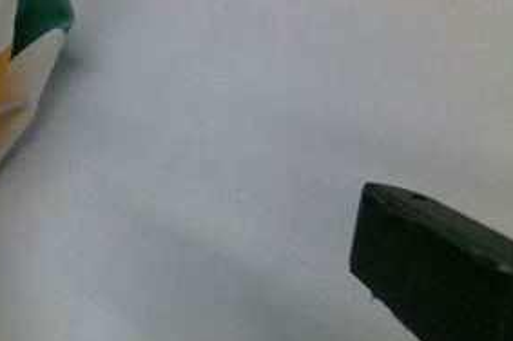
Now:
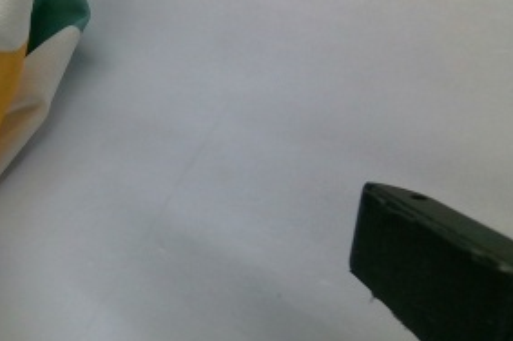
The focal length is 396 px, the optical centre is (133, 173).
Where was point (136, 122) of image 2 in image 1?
[122, 121]
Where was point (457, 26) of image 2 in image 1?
[428, 22]
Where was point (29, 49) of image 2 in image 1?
[15, 52]
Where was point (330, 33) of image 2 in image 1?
[308, 31]
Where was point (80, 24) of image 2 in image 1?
[65, 27]
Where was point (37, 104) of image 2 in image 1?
[23, 105]
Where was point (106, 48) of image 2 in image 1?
[91, 49]
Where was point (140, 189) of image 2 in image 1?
[126, 186]
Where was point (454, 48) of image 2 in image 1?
[425, 43]
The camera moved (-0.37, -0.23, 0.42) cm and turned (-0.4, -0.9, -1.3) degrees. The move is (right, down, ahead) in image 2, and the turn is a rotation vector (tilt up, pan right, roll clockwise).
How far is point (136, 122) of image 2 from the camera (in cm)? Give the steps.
In image 1: (122, 121)
Lens distortion: small
Corrected for the turn = (122, 121) rotated by (0.4, 0.9, 1.3) degrees = (129, 118)
Shift in x = 129 - 136 = -7 px, too small to triangulate
Depth: about 19.4 cm
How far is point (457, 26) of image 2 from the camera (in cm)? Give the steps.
In image 1: (428, 22)
Lens distortion: small
Corrected for the turn = (428, 22) rotated by (0.4, 0.9, 1.3) degrees = (442, 24)
Shift in x = 442 - 457 = -15 px
Pixels from centre = 442 - 133 = 309 px
Depth = (focal length * move right - pixels from centre * move ahead) / shift = (396 * (-0.37) - 309 * 0.42) / (-15) = (-146.52 - 129.78) / (-15) = -276.3 / (-15) = 18.4 cm
